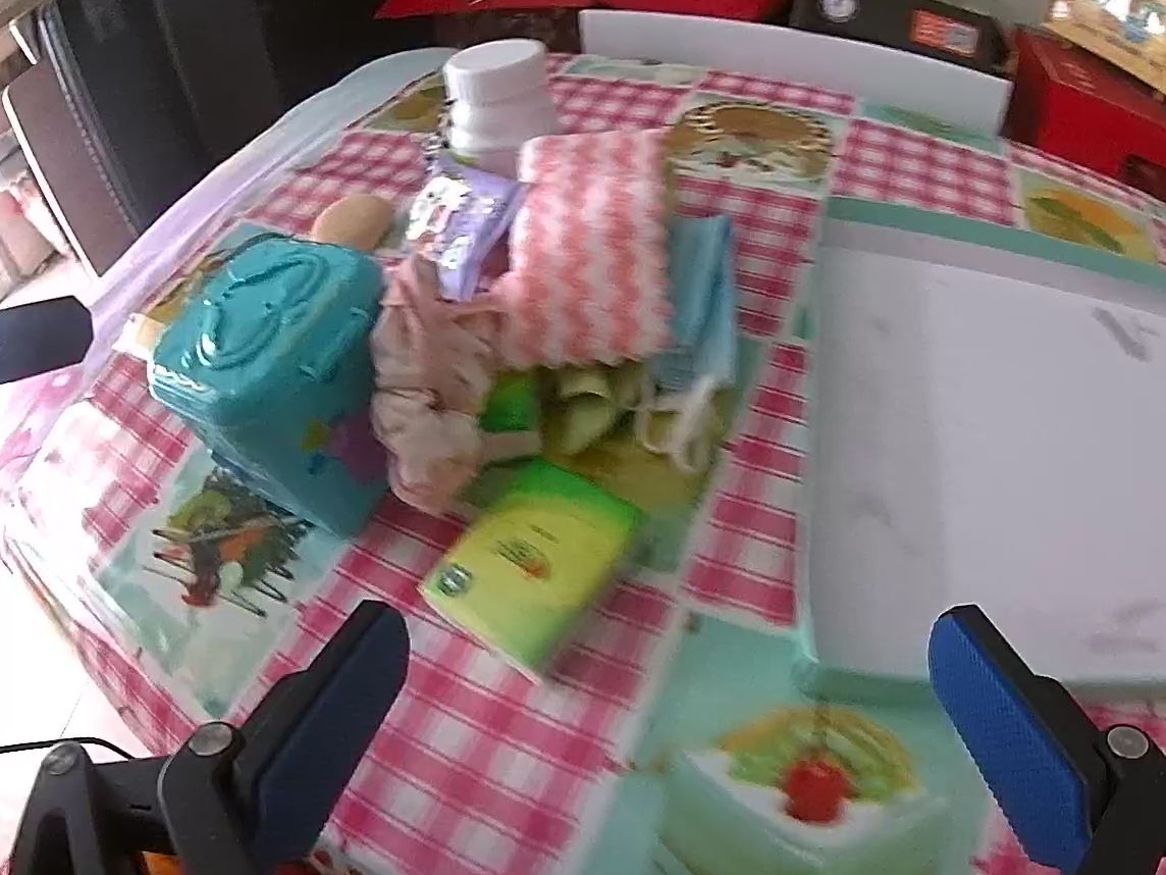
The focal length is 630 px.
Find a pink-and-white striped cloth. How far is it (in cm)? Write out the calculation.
Position in the image: (597, 245)
Edge pixels: (510, 248), (665, 246)
Size in pixels = √((665 − 510)² + (248 − 246)²) = 155 px
Real size ≈ 5.9 cm
Distance = focal length × real size / size in pixels = 630 × 5.9 / 155 = 24.0 cm
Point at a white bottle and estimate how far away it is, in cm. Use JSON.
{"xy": [500, 97], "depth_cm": 26.3}
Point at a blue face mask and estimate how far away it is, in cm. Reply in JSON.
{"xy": [704, 306], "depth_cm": 24.8}
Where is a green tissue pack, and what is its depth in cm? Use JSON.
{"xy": [541, 561], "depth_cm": 18.7}
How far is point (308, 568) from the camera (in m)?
0.21
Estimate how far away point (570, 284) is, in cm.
22.3
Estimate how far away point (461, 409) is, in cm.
19.8
